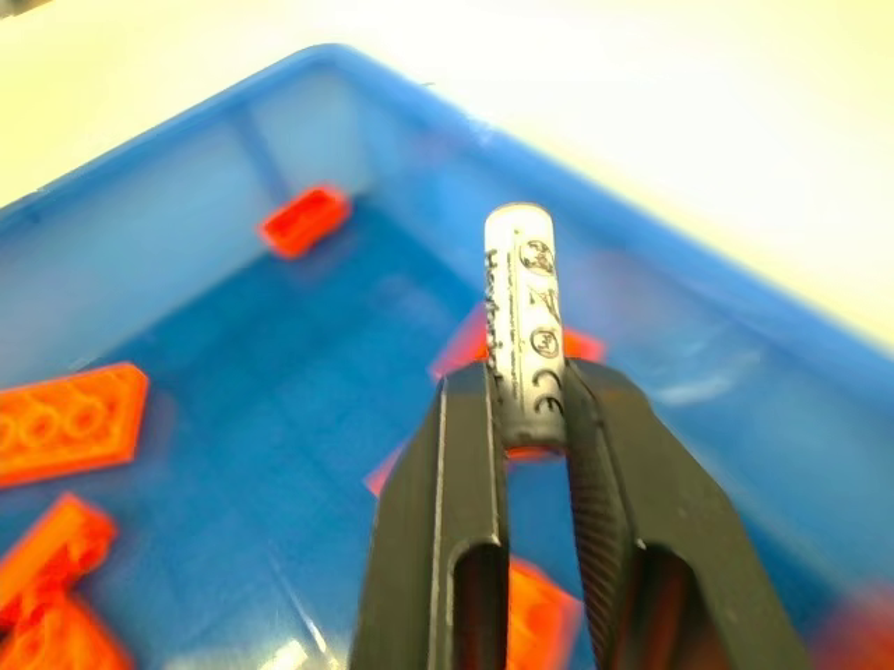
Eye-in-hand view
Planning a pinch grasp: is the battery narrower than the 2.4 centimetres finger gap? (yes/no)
Yes.

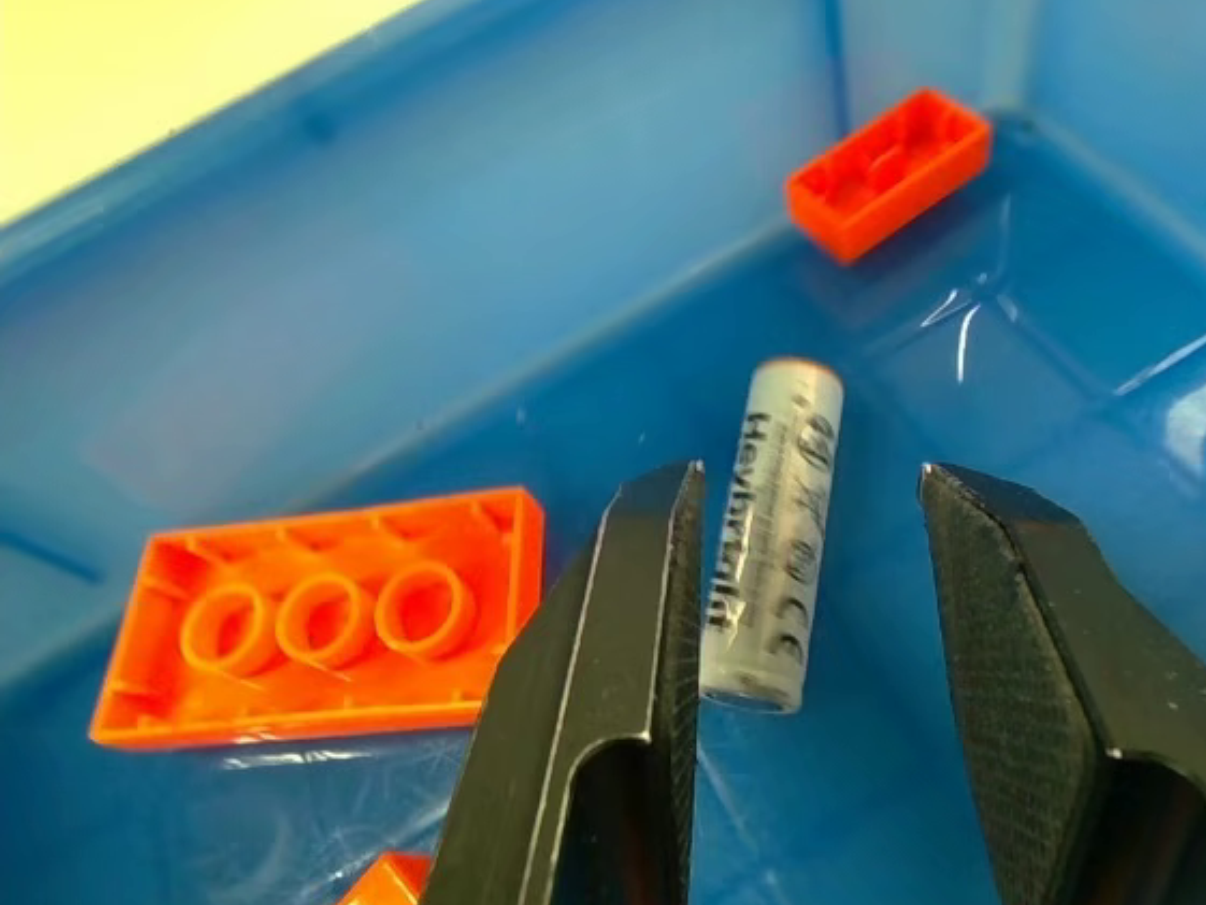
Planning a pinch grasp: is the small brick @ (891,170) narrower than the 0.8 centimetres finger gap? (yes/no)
No.

